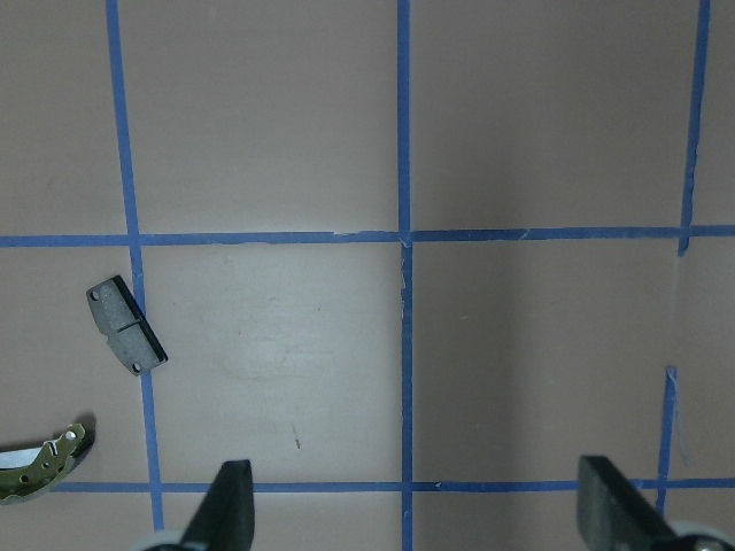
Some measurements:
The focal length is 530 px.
Report the depth value at the spot at pixel (x=333, y=246). I need it in mm. A rough figure will do. Just the number. 466
Report the depth value at the spot at pixel (x=609, y=295). I need it in mm. A rough figure will do. Just the number. 470
Report the depth value at the spot at pixel (x=36, y=463). I need it in mm. A rough figure will do. Just the number. 483
Report the depth value at the spot at pixel (x=533, y=69). I need it in mm. A rough figure will do. Just the number. 438
Report the depth value at the spot at pixel (x=664, y=118). I need it in mm. A rough figure will do. Just the number. 444
Report the depth value at the spot at pixel (x=717, y=80). I need it in mm. A rough figure will do. Just the number. 438
How far is the spot at pixel (x=132, y=180) from where the picture was taken, in mm? A rough figure will do. Just the number. 458
